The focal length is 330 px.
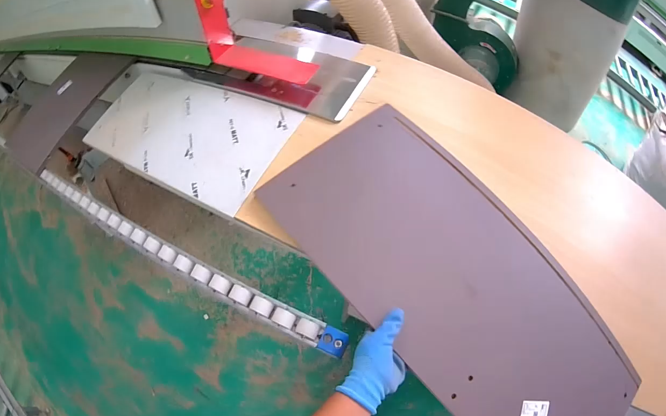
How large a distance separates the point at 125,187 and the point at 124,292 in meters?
0.683

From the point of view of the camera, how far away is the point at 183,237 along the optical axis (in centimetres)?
157.4

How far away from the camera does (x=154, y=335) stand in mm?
1345

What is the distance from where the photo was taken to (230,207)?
590 millimetres

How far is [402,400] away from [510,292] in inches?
40.11

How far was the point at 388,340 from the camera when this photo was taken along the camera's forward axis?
0.435 m

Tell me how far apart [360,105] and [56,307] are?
6.977 feet

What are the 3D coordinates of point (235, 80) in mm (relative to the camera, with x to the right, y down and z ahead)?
(-241, -325, 763)

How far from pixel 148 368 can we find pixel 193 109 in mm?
1251

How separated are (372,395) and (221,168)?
0.497 meters

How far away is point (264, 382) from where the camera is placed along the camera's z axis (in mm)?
1241

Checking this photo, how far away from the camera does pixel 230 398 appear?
122.1 cm

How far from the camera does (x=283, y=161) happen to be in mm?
638

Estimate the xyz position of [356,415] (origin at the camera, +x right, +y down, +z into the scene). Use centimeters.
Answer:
(3.3, 27.9, 38.2)

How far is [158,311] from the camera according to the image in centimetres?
140.1

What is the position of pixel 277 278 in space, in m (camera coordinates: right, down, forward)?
(-0.248, 0.316, 1.450)

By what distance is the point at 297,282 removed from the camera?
4.739ft

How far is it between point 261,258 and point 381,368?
45.91 inches
